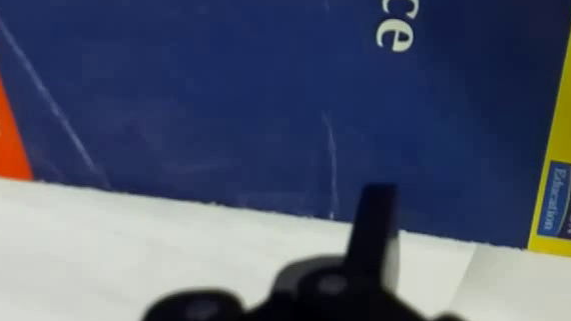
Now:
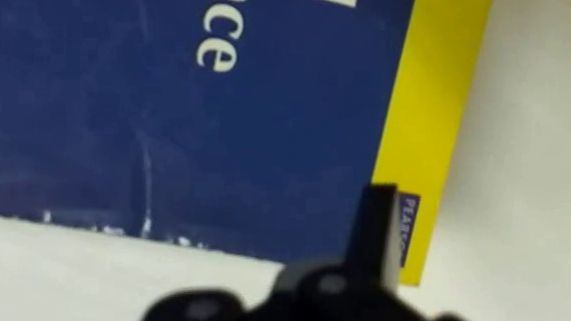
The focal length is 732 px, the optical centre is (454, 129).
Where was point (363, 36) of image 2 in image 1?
[534, 10]
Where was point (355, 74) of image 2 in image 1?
[527, 48]
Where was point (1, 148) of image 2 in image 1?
[197, 136]
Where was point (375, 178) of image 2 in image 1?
[547, 158]
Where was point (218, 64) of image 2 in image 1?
[396, 45]
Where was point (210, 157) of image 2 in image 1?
[390, 137]
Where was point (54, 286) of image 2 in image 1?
[240, 271]
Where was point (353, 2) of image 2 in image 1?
out of view
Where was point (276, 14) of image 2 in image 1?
out of view
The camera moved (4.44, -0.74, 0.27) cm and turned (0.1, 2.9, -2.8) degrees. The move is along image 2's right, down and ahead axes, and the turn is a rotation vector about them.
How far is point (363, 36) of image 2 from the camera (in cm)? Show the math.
Match in image 1: (534, 10)
Lens distortion: small
Without the rotation = (534, 10) rotated by (-0.1, -2.9, 2.8) degrees = (502, 15)
Shift in x = 502 - 363 = 139 px
Pixels from centre = 502 - 454 = 48 px
Depth = (focal length * move right - pixels from centre * move ahead) / shift = (732 * 4.44 - 48 * 0.27) / 139 = (3250.08 - 12.96) / 139 = 3237.12 / 139 = 23.3 cm
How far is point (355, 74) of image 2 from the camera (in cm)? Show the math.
Match in image 1: (527, 48)
Lens distortion: small
Without the rotation = (527, 48) rotated by (-0.1, -2.9, 2.8) degrees = (494, 52)
Shift in x = 494 - 355 = 139 px
Pixels from centre = 494 - 454 = 40 px
Depth = (focal length * move right - pixels from centre * move ahead) / shift = (732 * 4.44 - 40 * 0.27) / 139 = (3250.08 - 10.8) / 139 = 3239.28 / 139 = 23.3 cm
